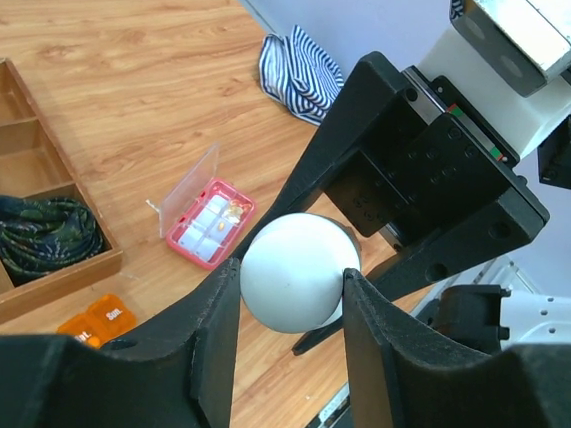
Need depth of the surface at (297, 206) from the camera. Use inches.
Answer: 7.4 inches
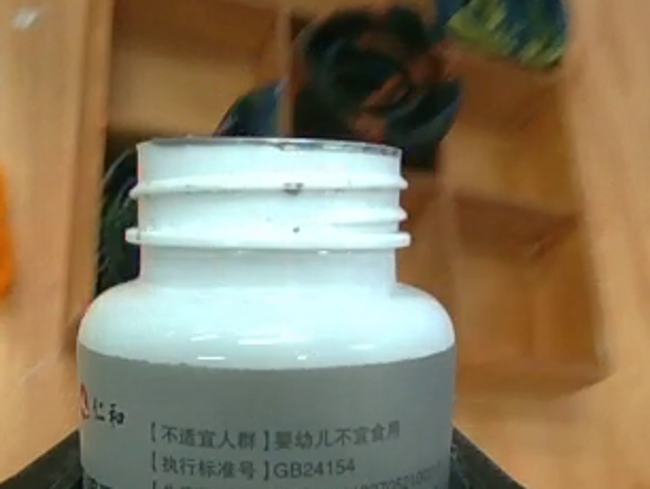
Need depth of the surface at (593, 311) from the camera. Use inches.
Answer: 16.6 inches
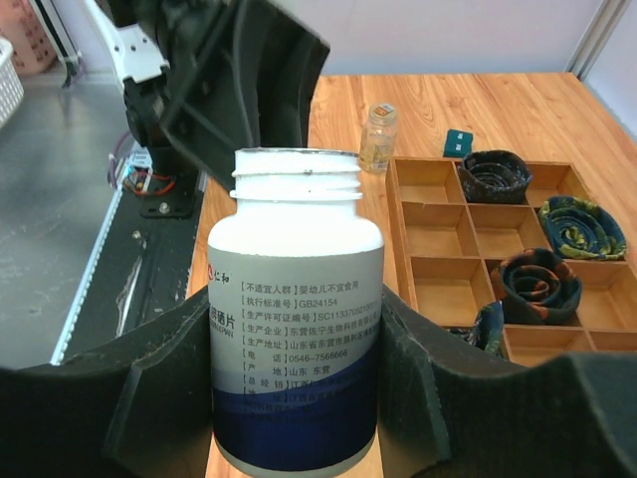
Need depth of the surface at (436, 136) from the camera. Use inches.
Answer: 25.7 inches
